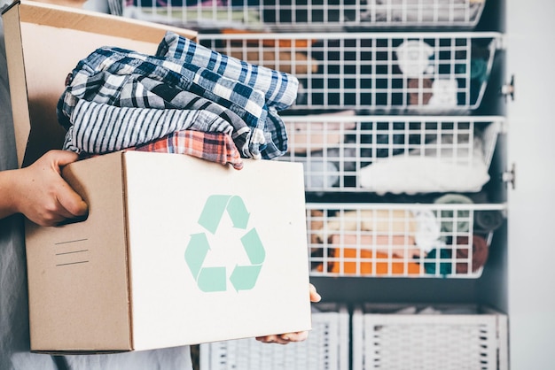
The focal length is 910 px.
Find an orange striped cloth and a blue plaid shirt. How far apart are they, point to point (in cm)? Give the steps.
Orange striped cloth: pixel (197, 146), depth ≈ 112.5 cm
Blue plaid shirt: pixel (182, 79), depth ≈ 114.1 cm
Offset in the image plane ≈ 8.8 cm
Depth offset = 114.1 − 112.5 = 1.6 cm
Total distance = √(offset in the image plane² + depth offset²) = √(8.8² + 1.6²) = 8.9 cm
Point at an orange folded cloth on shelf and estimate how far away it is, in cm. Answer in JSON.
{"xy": [371, 258], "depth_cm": 165.1}
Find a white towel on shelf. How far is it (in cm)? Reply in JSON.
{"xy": [429, 170], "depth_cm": 163.5}
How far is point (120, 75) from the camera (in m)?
1.139
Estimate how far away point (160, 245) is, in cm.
108.7
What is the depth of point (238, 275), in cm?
116.1
